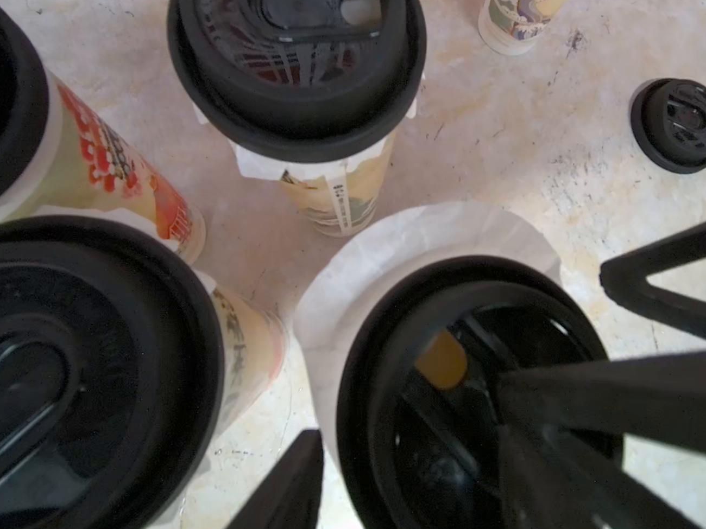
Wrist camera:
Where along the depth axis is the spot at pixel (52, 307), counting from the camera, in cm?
About 10.6 centimetres.
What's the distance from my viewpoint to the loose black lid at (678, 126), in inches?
About 11.1 inches.
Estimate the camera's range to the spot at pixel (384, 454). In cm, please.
About 9.0 centimetres.
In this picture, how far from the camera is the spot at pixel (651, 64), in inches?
About 12.3 inches.
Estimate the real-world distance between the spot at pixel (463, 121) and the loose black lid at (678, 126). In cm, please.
About 19.5 centimetres.
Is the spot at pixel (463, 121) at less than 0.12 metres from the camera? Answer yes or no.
No.
